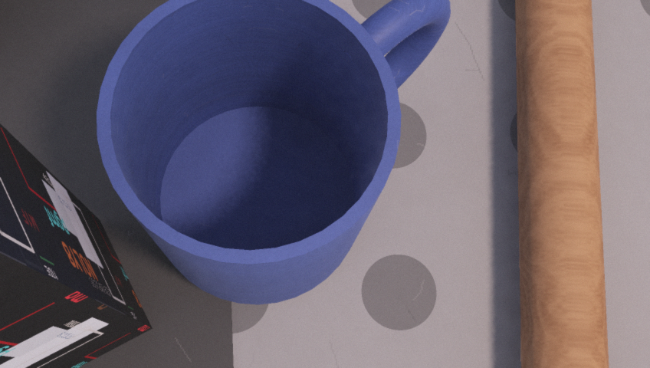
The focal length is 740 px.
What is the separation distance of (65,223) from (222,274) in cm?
3.7

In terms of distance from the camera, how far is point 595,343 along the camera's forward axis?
211 mm

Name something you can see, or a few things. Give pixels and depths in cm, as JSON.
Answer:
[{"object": "mug", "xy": [259, 133], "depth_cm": 24.2}]

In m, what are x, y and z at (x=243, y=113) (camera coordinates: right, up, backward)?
(-0.027, 0.023, -0.243)

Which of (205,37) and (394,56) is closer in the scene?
(205,37)

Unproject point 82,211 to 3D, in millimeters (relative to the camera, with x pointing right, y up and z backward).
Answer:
(-67, -7, -204)

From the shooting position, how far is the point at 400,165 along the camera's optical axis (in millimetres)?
247

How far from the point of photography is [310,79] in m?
0.213

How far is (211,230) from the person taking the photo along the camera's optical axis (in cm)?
23.2

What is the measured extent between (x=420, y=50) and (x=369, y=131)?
0.038 metres

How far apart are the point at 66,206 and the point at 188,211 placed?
5.8cm

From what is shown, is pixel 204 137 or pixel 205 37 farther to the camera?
pixel 204 137

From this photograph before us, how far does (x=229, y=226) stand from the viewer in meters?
0.233

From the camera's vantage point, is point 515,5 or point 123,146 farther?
point 515,5

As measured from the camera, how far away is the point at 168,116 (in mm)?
214

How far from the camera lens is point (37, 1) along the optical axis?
253 mm

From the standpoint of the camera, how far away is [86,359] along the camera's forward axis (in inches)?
8.54

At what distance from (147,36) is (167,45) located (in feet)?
0.038
